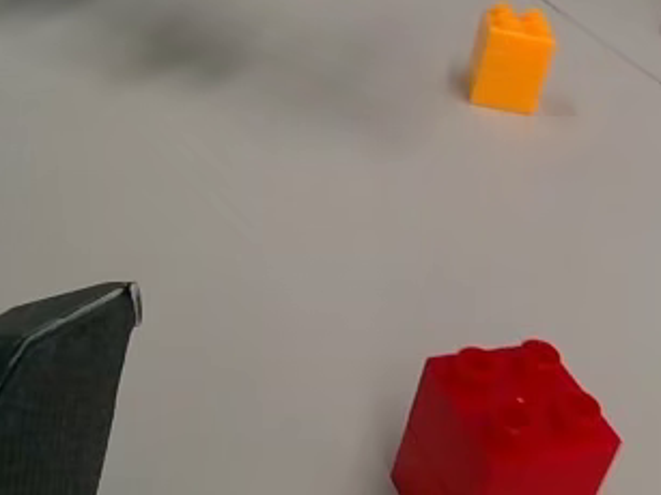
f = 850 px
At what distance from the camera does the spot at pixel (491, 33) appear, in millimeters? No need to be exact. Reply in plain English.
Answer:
The camera sees the spot at pixel (491, 33) at a depth of 368 mm.
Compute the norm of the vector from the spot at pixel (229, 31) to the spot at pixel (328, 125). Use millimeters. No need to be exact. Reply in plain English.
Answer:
Going straight from the spot at pixel (229, 31) to the spot at pixel (328, 125) covers 95 mm.
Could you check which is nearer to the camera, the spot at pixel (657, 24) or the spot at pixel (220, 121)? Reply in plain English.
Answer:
Depth-wise, of the spot at pixel (657, 24) and the spot at pixel (220, 121), the nearer is the spot at pixel (220, 121).
